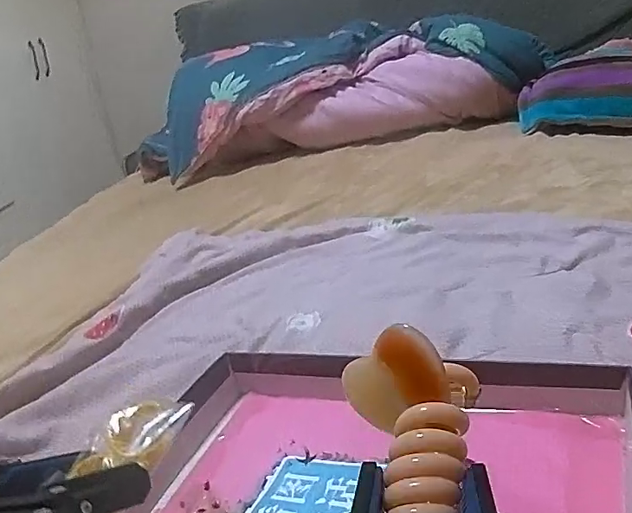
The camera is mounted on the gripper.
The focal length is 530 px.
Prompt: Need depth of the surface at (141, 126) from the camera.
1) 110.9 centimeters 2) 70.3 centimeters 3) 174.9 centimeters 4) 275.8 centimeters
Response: 4

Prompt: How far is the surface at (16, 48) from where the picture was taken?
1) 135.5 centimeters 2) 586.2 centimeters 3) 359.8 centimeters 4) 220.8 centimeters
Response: 4

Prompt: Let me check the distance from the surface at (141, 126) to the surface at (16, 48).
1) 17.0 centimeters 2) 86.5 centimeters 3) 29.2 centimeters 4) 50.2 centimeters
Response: 2

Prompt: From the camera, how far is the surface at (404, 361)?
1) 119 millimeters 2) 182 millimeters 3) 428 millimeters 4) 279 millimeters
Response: 1

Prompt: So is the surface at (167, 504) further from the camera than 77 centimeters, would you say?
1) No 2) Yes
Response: 1

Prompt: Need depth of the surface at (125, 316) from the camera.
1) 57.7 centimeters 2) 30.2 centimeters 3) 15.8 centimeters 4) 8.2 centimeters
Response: 1

